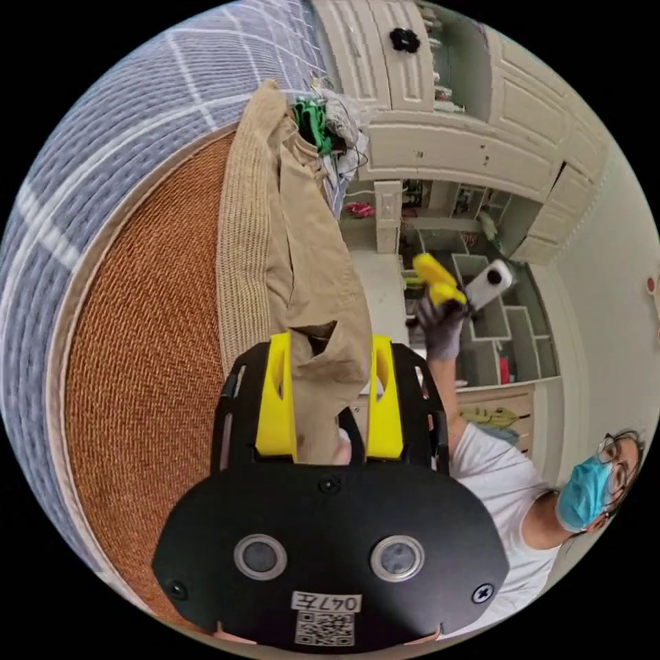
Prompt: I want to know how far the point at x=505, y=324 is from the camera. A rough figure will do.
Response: Roughly 207 cm from the viewpoint.

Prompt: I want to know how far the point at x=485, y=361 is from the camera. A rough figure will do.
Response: Roughly 210 cm from the viewpoint.

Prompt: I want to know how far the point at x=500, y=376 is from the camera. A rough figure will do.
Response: Roughly 188 cm from the viewpoint.

